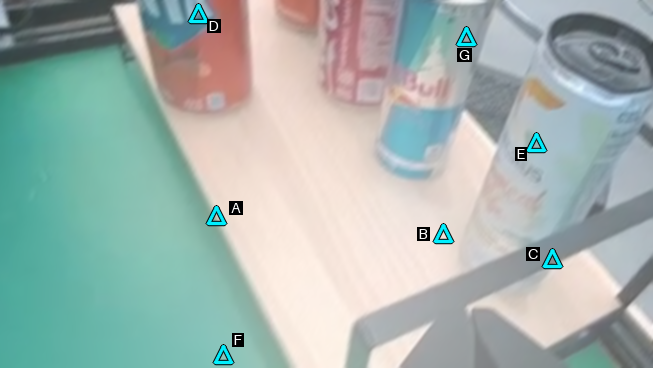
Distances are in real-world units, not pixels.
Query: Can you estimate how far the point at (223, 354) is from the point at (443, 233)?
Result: 157 mm
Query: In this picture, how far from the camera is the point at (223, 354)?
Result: 362 mm
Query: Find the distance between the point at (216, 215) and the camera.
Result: 375 mm
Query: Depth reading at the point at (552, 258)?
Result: 196 mm
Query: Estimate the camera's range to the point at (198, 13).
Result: 366 mm
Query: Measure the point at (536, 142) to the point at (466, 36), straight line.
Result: 87 mm
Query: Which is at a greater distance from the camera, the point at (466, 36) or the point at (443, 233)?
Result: the point at (443, 233)
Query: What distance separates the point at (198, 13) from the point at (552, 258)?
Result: 261 mm
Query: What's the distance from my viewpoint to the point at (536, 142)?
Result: 259 mm
